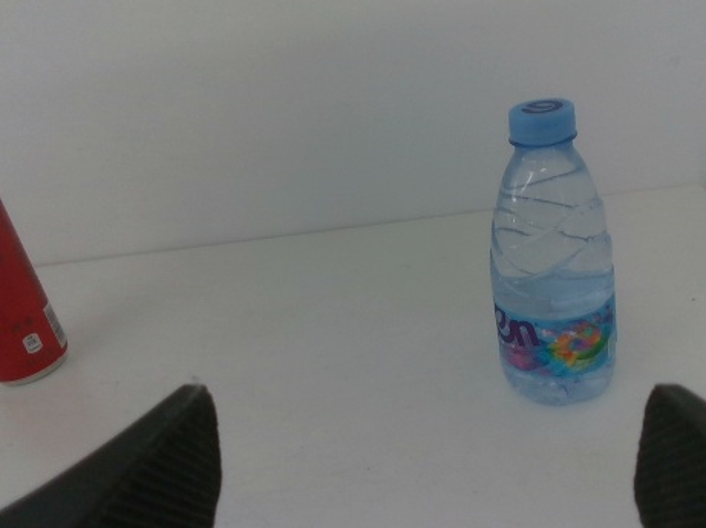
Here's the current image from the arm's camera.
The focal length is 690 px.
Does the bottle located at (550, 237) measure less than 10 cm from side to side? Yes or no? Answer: yes
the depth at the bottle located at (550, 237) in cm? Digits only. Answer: 33.0
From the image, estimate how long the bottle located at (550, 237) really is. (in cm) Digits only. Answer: 16.0
